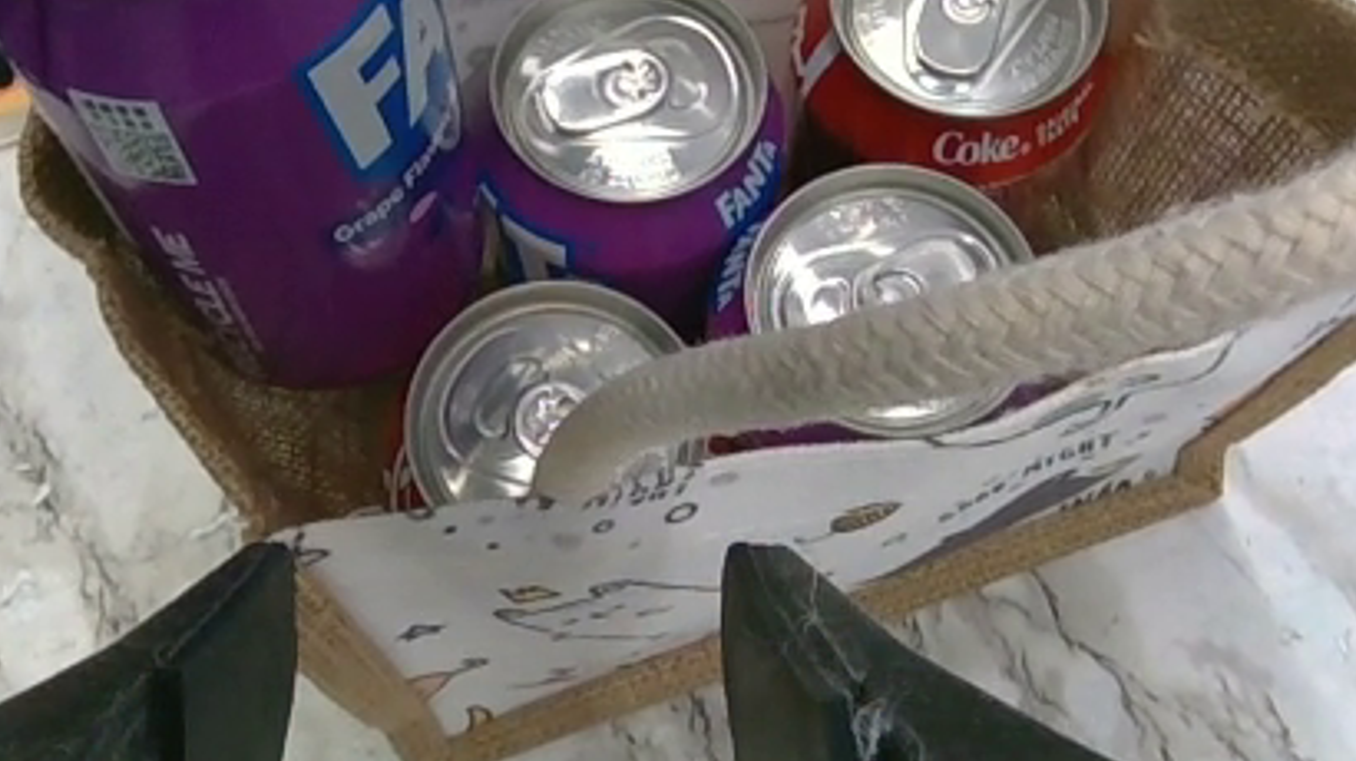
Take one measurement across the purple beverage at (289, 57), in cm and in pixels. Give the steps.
True size ≈ 6.0 cm
Edge pixels: (40, 113), (444, 23)
Apparent size = √((444 - 40)² + (113 - 23)²) = 414 px
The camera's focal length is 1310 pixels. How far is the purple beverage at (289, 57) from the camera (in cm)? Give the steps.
Distance = focal length · true size / apparent size = 1310 · 6.0 / 414 = 19.0 cm
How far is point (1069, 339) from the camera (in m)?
0.116
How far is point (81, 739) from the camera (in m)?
0.089
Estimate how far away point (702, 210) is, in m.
0.250
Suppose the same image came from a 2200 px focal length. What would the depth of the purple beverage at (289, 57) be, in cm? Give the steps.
Distance = focal length · true size / apparent size = 2200 · 6.0 / 414 = 31.9 cm
